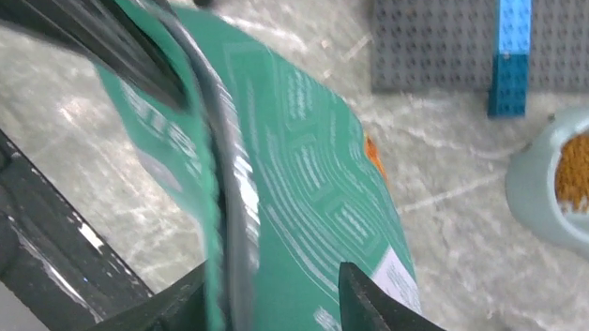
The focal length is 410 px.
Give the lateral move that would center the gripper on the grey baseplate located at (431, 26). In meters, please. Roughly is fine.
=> Right by 0.15 m
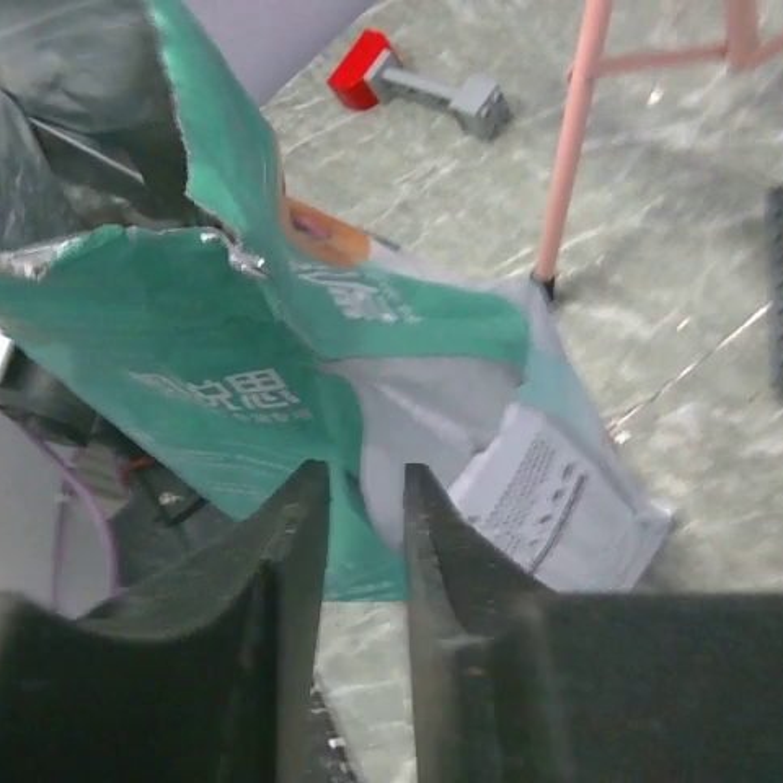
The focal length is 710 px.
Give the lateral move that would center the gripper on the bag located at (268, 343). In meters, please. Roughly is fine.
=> Left by 0.02 m
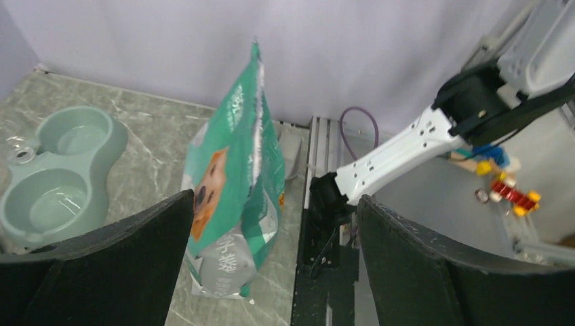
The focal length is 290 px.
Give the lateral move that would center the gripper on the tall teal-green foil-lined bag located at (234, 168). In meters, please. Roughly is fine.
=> Left by 0.04 m
